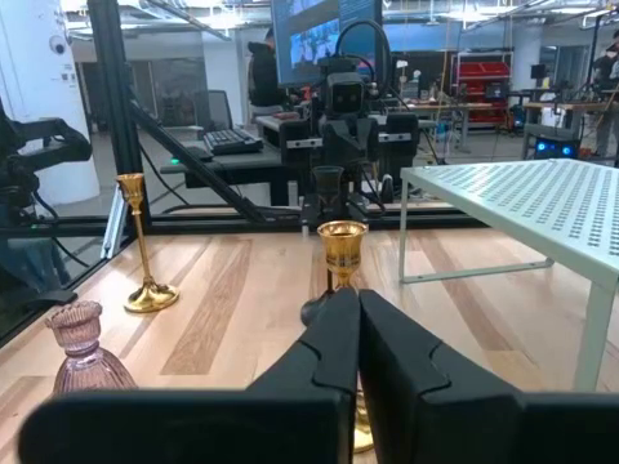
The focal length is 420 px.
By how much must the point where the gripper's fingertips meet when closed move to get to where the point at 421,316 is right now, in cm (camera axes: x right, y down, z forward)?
(11.2, 7.5, 35.9)

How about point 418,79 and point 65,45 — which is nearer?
point 65,45

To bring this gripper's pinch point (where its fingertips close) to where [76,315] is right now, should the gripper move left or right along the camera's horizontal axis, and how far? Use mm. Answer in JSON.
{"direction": "left", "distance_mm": 188}

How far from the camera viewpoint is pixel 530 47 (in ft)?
13.978

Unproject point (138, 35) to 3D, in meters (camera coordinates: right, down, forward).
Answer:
(-1.455, -1.676, 3.615)

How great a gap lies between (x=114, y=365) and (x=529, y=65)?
198.01 inches

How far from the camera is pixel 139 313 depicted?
497mm

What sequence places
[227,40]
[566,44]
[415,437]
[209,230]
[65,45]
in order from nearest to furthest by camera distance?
1. [415,437]
2. [209,230]
3. [65,45]
4. [227,40]
5. [566,44]

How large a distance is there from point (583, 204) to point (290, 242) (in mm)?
454

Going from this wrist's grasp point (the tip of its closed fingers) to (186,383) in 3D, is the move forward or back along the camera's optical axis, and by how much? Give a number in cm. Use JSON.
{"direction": "forward", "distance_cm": 26.8}

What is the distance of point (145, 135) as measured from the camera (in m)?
0.816

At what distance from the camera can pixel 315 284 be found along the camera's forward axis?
1.816 feet

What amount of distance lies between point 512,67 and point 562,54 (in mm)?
511

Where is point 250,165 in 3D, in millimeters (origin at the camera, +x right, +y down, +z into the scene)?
(-151, -172, 1099)

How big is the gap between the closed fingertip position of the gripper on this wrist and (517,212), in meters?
0.257

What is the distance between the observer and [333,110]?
53.6 cm

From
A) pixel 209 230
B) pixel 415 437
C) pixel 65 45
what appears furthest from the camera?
pixel 65 45

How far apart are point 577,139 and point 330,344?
198.22 inches

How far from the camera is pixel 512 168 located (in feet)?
1.588

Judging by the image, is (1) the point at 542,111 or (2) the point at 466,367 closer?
(2) the point at 466,367

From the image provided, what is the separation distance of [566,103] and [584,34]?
692 mm

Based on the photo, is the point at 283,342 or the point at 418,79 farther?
the point at 418,79

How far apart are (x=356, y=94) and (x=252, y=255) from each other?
28.6 cm

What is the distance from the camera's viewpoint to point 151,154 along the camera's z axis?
838 millimetres

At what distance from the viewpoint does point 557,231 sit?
27.1 cm

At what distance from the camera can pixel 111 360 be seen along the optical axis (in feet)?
1.138

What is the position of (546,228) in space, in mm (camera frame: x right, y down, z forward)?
(157, -2, 274)
